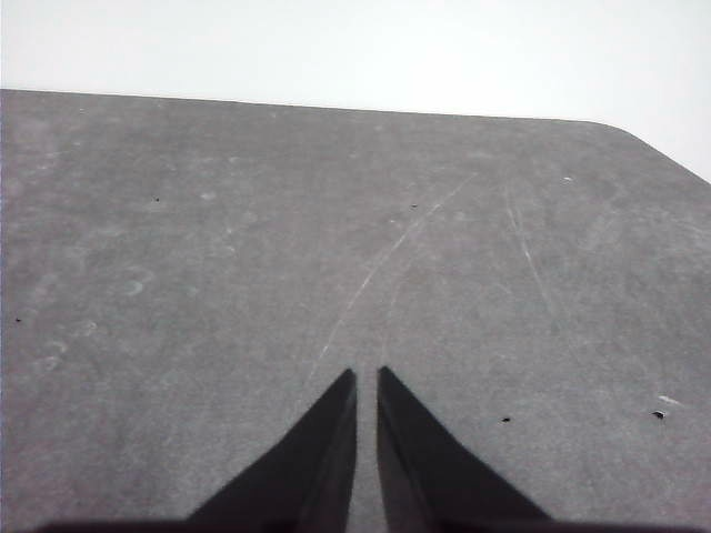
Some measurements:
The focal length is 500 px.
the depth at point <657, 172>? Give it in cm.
That's 62.1 centimetres.
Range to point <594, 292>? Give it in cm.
Its depth is about 38.4 centimetres.
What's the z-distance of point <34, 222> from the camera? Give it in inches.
It's roughly 15.0 inches from the lens.
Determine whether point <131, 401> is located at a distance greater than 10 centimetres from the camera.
yes
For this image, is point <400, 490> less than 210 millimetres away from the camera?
yes
